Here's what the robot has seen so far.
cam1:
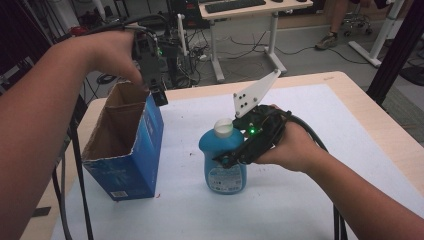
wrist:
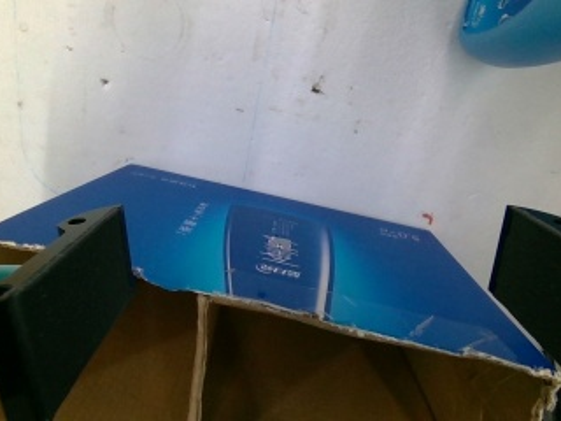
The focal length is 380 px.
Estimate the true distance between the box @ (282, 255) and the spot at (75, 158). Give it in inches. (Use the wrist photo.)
approximately 7.8 inches

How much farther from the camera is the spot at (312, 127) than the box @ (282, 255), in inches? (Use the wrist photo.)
approximately 3.5 inches

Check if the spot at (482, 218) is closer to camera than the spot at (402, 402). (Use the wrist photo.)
no

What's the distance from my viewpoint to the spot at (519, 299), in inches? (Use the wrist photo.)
approximately 3.6 inches

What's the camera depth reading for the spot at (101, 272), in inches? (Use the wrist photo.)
approximately 3.2 inches

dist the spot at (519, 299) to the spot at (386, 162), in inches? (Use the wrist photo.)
approximately 8.3 inches

